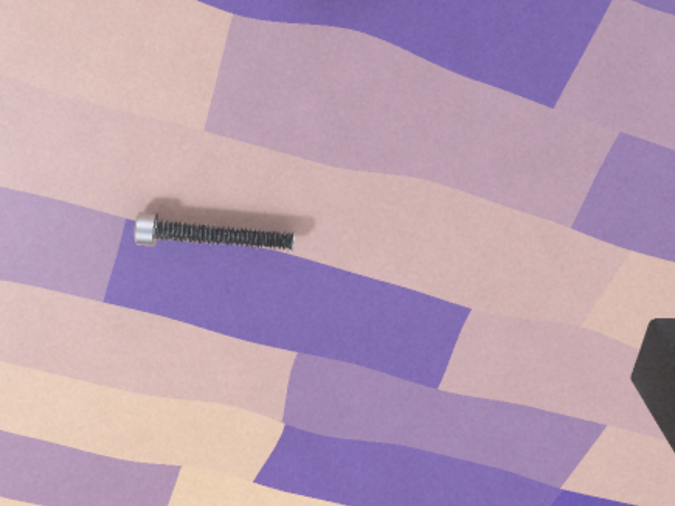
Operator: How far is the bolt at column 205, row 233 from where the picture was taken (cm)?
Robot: 18.3 centimeters.
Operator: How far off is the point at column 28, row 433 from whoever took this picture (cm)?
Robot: Estimated at 22.7 centimeters.
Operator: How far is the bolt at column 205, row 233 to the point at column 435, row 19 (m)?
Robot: Around 0.081 meters, point to point.
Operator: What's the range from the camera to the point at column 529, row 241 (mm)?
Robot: Maybe 197 millimeters.
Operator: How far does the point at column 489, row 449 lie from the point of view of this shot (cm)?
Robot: The camera is 24.0 centimeters from the point at column 489, row 449.
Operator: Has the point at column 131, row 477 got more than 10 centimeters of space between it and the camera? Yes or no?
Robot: Yes
